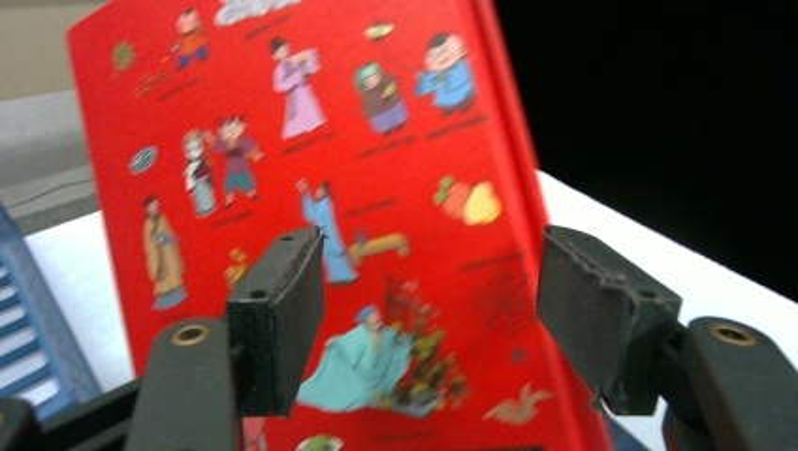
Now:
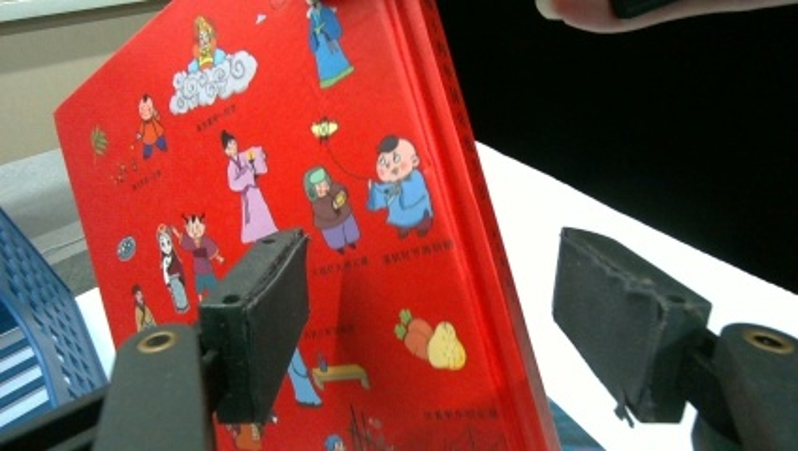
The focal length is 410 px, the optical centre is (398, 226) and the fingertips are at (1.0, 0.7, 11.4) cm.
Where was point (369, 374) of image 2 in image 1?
[408, 240]
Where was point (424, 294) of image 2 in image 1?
[463, 162]
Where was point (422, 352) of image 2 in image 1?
[457, 213]
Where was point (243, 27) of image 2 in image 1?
out of view
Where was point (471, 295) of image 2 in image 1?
[506, 159]
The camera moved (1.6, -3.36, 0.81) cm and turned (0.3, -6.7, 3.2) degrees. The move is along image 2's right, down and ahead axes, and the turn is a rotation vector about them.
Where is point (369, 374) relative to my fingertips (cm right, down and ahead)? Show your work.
In image 1: (408, 240)
Lens distortion: small
Without the rotation = (408, 240) rotated by (-0.3, 6.7, -3.2) degrees = (457, 240)
Shift in y = 240 - 374 = -134 px
Pixels from centre = 240 - 226 = 14 px
Depth = (focal length × move down - pixels from centre × move ahead) / shift = (410 × (-3.36) - 14 × 0.81) / (-134) = (-1377.6 - 11.34) / (-134) = -1388.94 / (-134) = 10.4 cm
Right of the camera = (x - centre x) × depth / focal length = (369 - 398) × 10.4 / 410 = -0.7 cm
Down from the camera = (y - centre y) × depth / focal length = (374 - 226) × 10.4 / 410 = 3.8 cm
From the fingertips = (right, down, depth) - fingertips = (-0.7, 3.8, 10.4) - (1.0, 0.7, 11.4) = (-1.7, 3.1, -1.0) cm
Between the fingers? no
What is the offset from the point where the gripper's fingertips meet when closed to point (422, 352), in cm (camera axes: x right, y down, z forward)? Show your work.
In image 1: (457, 213)
Lens distortion: small
Without the rotation = (457, 213) rotated by (-0.3, 6.7, -3.2) degrees = (506, 210)
Shift in y = 210 - 352 = -142 px
Pixels from centre = 210 - 226 = -16 px
Depth = (focal length × move down - pixels from centre × move ahead) / shift = (410 × (-3.36) - (-16) × 0.81) / (-142) = (-1377.6 - (-12.96)) / (-142) = -1364.64 / (-142) = 9.6 cm
Right of the camera = (x - centre x) × depth / focal length = (422 - 398) × 9.6 / 410 = 0.6 cm
Down from the camera = (y - centre y) × depth / focal length = (352 - 226) × 9.6 / 410 = 3.0 cm
From the fingertips = (right, down, depth) - fingertips = (0.6, 3.0, 9.6) - (1.0, 0.7, 11.4) = (-0.4, 2.3, -1.8) cm
Between the fingers? maybe
